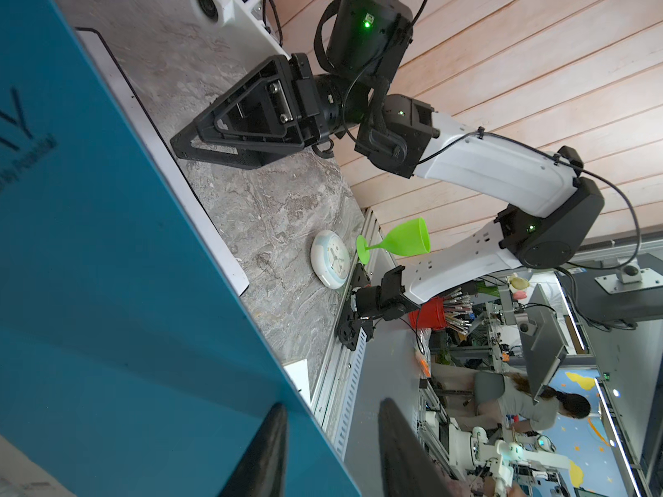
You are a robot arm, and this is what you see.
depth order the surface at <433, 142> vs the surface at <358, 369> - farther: the surface at <358, 369>
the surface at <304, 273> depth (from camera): 50.9 cm
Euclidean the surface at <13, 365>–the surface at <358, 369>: 55.4 cm
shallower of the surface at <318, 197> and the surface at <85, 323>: the surface at <85, 323>
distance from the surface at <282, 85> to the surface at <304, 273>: 33.1 cm
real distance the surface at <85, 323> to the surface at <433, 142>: 31.0 cm
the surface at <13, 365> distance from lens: 11.4 cm
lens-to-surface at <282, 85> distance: 22.0 cm
